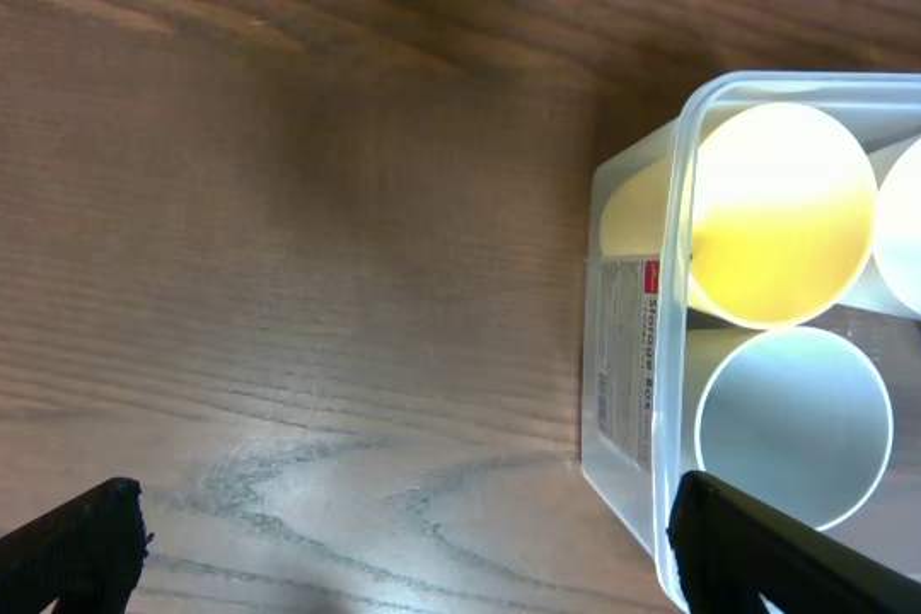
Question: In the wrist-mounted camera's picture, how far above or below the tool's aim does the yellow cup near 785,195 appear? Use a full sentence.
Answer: In the gripper's frame, the yellow cup near 785,195 sits relative to its pointing line, up or down, at 0.017 metres up.

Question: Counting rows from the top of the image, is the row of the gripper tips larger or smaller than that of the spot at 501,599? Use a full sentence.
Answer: The row number is smaller for the gripper tips.

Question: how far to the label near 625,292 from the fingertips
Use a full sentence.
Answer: The distance from the fingertips to the label is 0.166 metres.

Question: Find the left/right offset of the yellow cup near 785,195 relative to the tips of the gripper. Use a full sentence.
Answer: To line the gripper up with the yellow cup near 785,195, it needs to move 0.154 metres to the right.

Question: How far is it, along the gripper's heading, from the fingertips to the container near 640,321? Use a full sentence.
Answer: The along-axis distance from the fingertips to the container near 640,321 works out to 0.112 metres.

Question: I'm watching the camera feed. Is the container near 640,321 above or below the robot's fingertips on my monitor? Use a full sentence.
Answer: The container near 640,321 appears above the robot's fingertips in the picture.

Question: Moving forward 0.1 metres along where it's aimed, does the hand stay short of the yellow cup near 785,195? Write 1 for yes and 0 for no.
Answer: 1

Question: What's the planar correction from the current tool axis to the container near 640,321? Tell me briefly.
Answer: Move 0.091 metres to the right and 0.023 metres down.

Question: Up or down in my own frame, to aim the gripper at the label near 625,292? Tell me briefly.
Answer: The gripper should go down.

